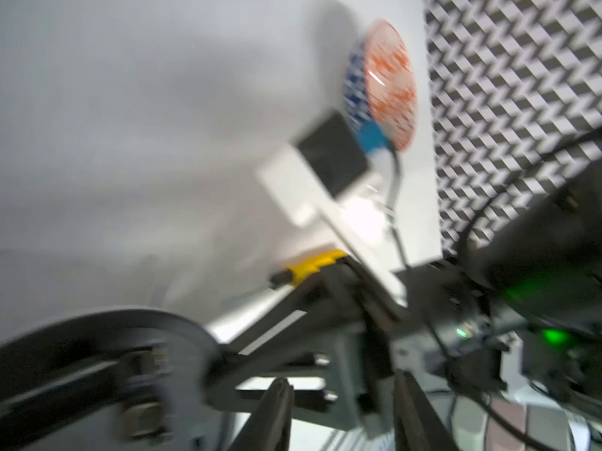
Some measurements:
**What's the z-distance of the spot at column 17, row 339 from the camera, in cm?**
About 8.6 centimetres

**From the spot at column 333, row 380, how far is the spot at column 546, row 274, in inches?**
About 4.1 inches

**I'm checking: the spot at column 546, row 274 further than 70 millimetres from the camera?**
Yes

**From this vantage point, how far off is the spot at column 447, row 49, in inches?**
About 21.2 inches

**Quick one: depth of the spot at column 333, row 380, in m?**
About 0.126 metres

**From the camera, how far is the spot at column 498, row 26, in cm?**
About 47.6 centimetres

